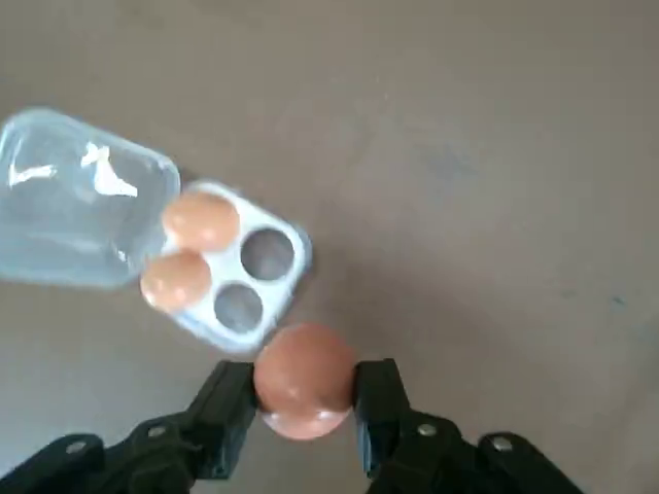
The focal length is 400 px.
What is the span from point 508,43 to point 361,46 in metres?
0.10

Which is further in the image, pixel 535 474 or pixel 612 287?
pixel 612 287

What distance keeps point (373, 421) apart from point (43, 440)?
1.312 feet

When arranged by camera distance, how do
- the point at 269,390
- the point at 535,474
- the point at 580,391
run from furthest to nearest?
the point at 580,391 > the point at 269,390 > the point at 535,474

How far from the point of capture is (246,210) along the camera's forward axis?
28.0cm

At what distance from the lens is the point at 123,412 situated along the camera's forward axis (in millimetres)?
347

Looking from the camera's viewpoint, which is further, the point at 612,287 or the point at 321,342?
the point at 612,287

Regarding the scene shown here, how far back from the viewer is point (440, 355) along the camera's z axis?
30.2cm

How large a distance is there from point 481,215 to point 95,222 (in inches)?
10.86

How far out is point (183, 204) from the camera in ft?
0.86

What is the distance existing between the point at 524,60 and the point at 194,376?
35.0 cm

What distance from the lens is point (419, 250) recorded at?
29.6 centimetres

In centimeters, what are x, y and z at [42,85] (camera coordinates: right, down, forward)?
(-24.2, -13.8, 32.9)

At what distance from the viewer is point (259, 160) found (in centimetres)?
30.8

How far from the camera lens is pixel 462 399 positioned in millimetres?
302

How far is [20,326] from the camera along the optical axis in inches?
13.95

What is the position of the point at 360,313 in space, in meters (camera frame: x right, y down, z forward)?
(0.022, 0.048, 0.308)
